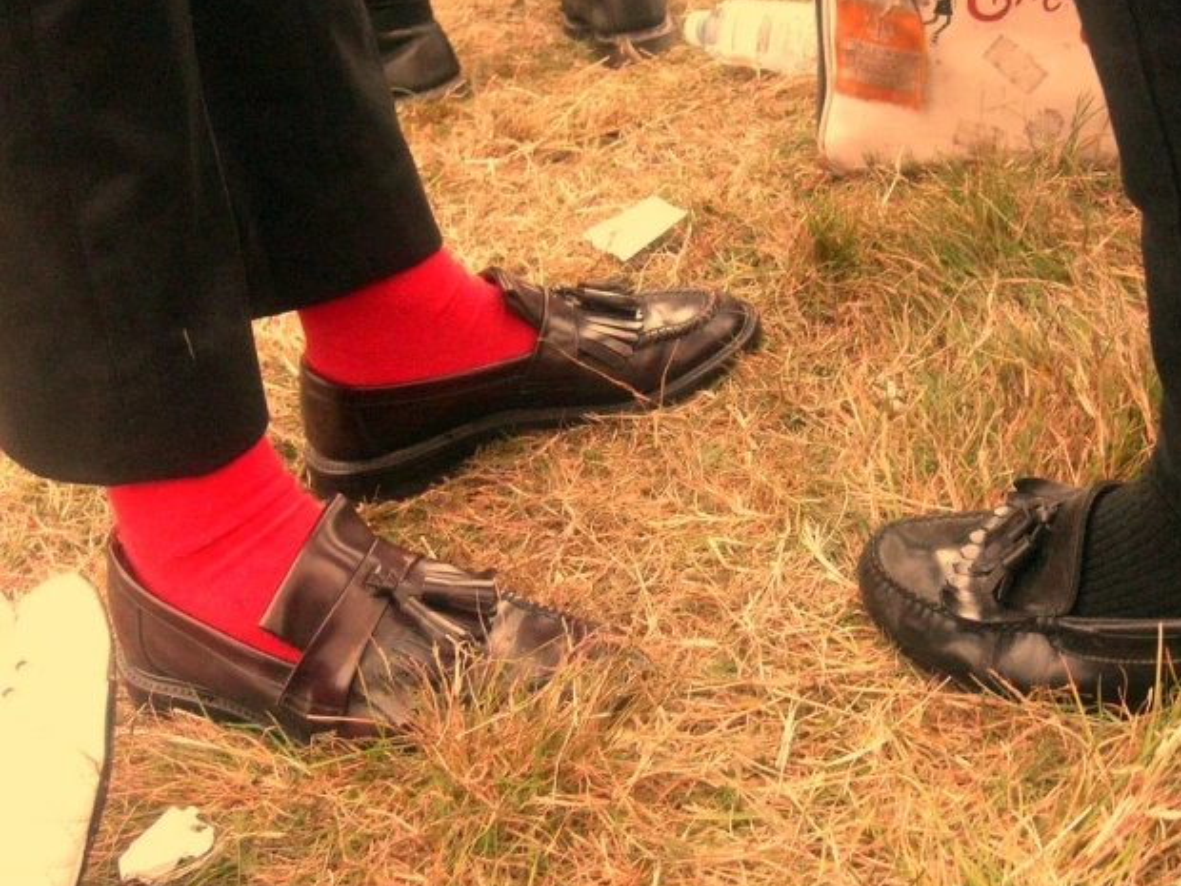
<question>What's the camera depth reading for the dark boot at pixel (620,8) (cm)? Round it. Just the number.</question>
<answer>158</answer>
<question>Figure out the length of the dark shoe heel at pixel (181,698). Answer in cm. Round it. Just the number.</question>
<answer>9</answer>
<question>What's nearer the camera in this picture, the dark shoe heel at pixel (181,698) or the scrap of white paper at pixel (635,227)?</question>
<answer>dark shoe heel</answer>
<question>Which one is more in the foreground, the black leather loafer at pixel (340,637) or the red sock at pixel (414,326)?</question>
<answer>black leather loafer</answer>
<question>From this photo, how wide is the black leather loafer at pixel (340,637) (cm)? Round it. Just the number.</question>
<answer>12</answer>
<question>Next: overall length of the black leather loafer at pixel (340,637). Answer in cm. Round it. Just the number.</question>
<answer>24</answer>
